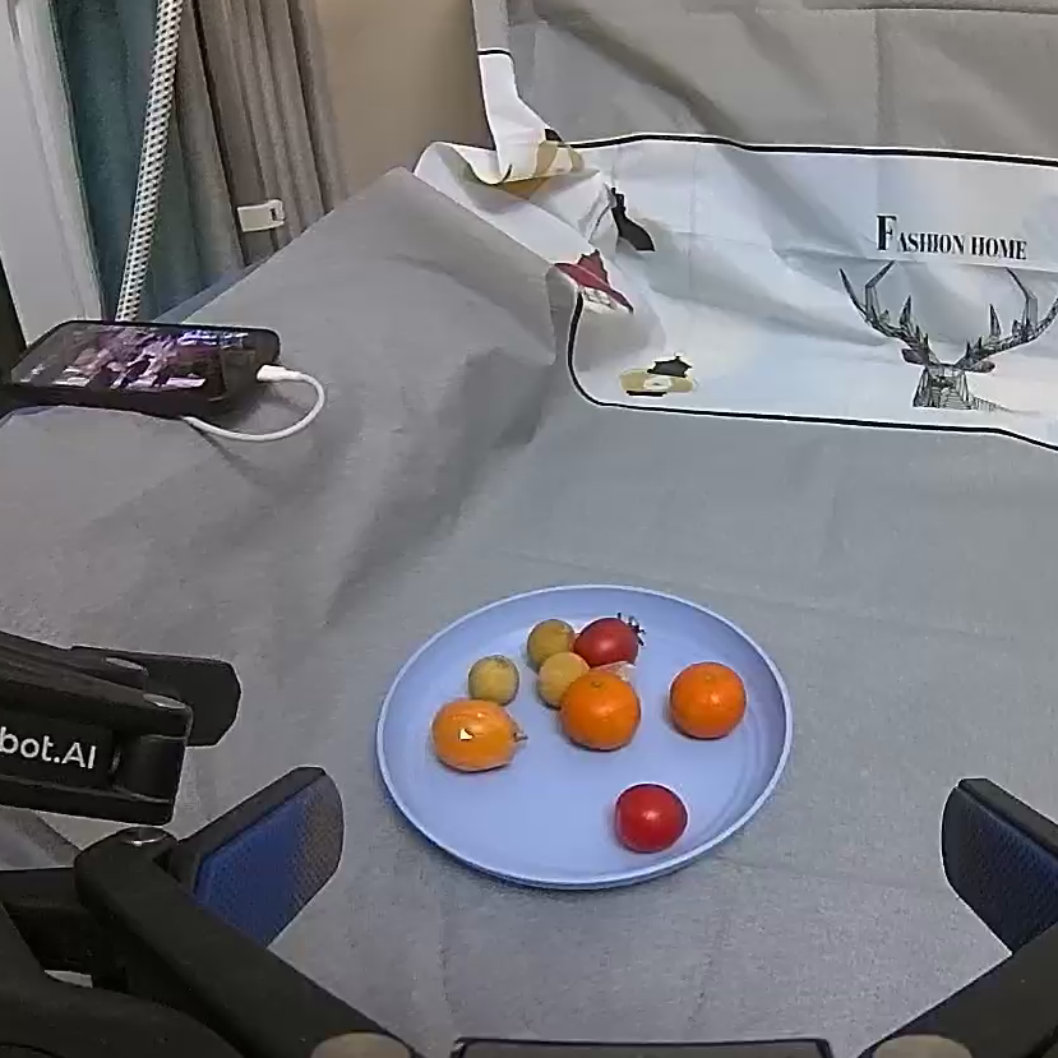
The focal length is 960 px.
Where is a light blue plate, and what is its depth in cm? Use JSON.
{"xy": [527, 821], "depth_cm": 43.2}
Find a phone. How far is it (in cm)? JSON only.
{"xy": [124, 366], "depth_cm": 46.5}
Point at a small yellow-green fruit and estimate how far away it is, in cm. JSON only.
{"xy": [493, 678], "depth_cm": 48.6}
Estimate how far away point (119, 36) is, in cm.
82.9
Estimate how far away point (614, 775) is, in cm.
45.3
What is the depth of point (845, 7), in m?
0.69
